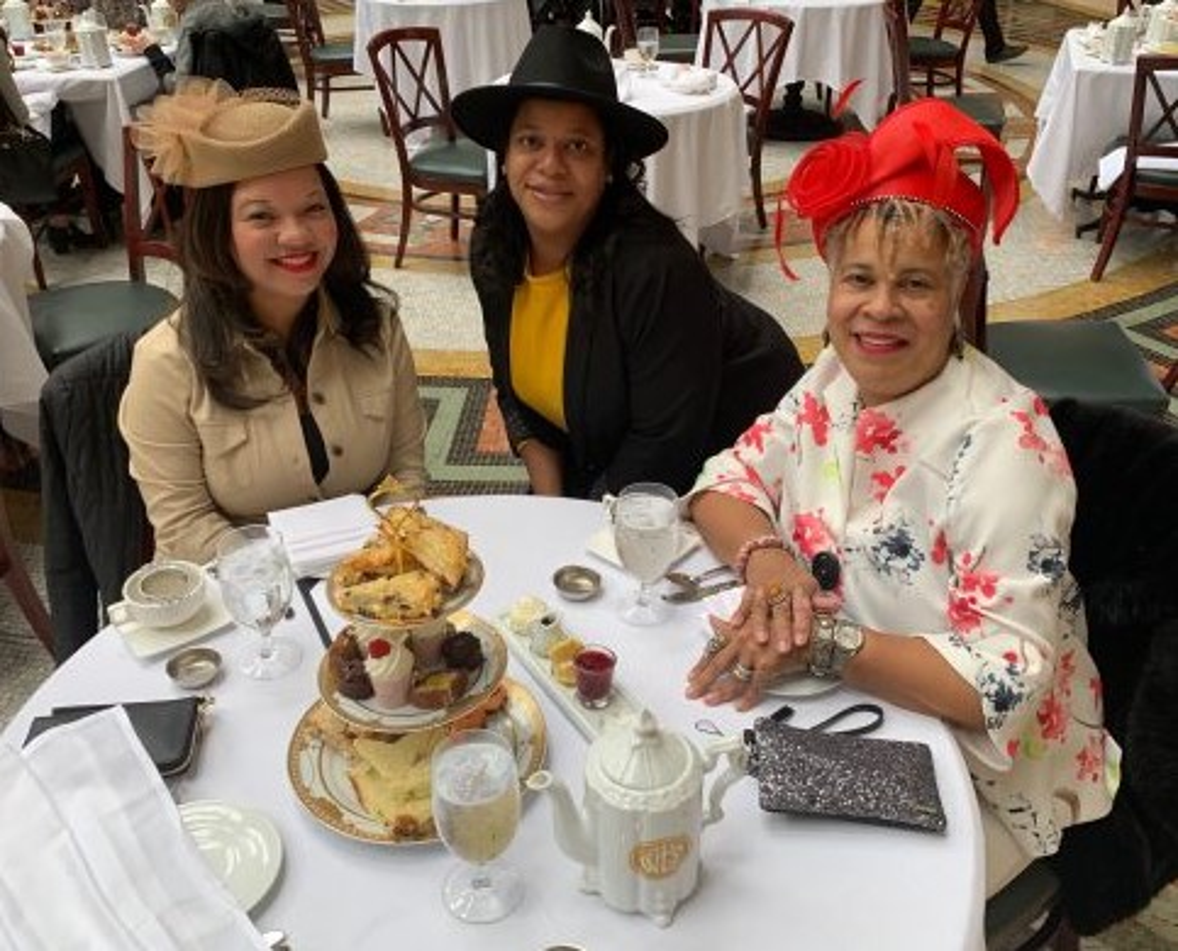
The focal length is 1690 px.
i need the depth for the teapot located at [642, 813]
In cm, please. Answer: Estimated at 162.7 centimetres.
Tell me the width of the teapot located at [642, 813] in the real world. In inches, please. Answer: It measures about 7.0 inches.
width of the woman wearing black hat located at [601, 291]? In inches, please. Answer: 14.6 inches, roughly.
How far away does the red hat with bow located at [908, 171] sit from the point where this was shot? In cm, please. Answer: About 196.9 centimetres from the camera.
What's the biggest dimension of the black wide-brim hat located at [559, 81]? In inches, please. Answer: 12.7 inches end to end.
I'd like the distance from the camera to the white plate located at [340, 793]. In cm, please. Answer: Roughly 180.5 centimetres.
